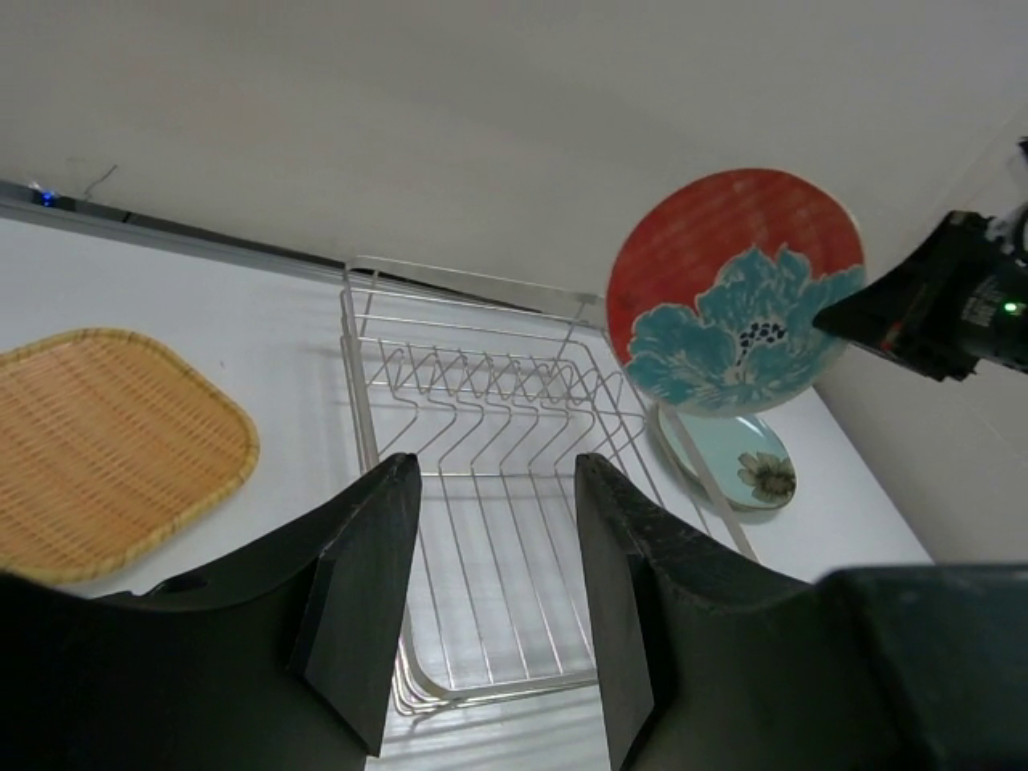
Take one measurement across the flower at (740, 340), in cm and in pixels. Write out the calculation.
Physical size ≈ 18.3 cm
Opposite edges: (652, 394), (861, 267)
Size in the image = √((861 − 652)² + (394 − 267)²) = 245 px
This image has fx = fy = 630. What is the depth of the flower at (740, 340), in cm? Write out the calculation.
Distance = focal length × physical size / size in the image = 630 × 18.3 / 245 = 47.1 cm
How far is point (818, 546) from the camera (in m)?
0.737
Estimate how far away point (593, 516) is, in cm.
11.5
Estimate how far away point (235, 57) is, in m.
0.563
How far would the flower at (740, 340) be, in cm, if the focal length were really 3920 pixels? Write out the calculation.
Distance = focal length × physical size / size in the image = 3920 × 18.3 / 245 = 292.8 cm
